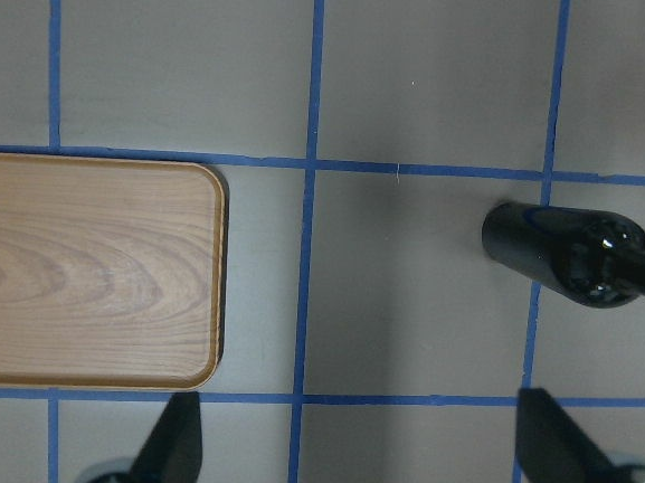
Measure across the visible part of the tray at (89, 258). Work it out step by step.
Physical size: about 22.5 cm
Edges: (84, 386), (90, 159)
Apparent size = sqrt((90 - 84)^2 + (386 - 159)^2) = 227 px
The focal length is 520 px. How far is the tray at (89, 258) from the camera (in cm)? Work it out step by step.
Depth = focal length * physical size / apparent size = 520 * 22.5 / 227 = 51.5 cm
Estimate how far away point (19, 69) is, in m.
0.480
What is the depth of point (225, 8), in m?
0.488
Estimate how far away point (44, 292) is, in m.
0.501
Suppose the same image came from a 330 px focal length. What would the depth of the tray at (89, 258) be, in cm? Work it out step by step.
Depth = focal length * physical size / apparent size = 330 * 22.5 / 227 = 32.7 cm
